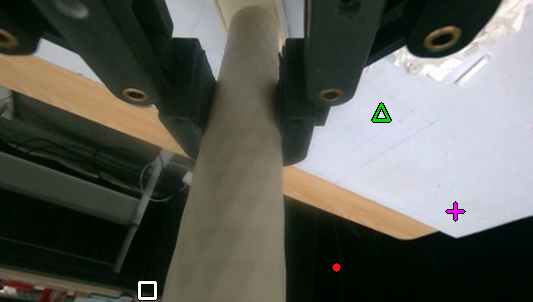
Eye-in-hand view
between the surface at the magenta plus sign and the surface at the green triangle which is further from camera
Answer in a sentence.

The surface at the magenta plus sign is further.

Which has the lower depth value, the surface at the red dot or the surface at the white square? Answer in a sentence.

The surface at the white square is closer to the camera.

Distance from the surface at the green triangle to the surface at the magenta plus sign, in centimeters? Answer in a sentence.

The distance is about 25.0 centimetres.

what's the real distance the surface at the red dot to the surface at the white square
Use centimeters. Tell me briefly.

Roughly 82.4 centimetres in a straight line.

